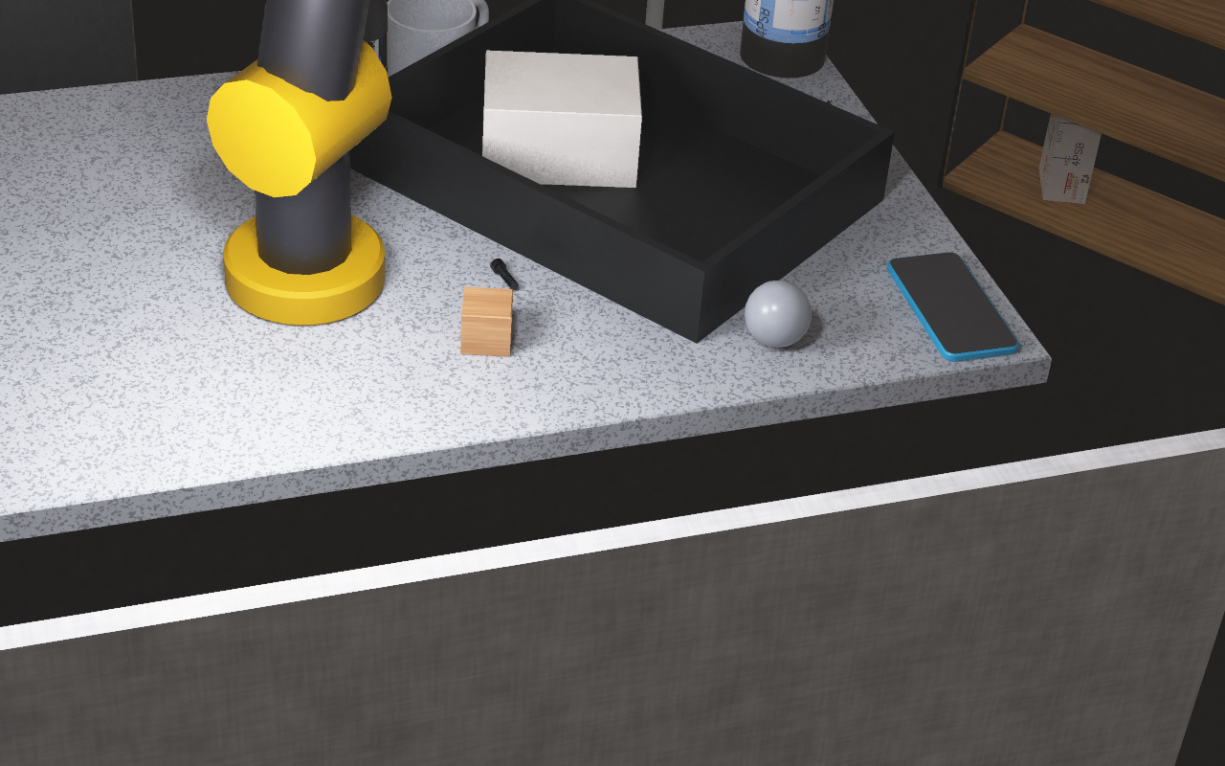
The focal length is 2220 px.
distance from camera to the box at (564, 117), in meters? 2.0 m.
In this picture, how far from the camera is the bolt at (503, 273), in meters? 1.9 m.
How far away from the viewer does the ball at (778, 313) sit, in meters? 1.9 m.
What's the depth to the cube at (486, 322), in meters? 1.8 m.
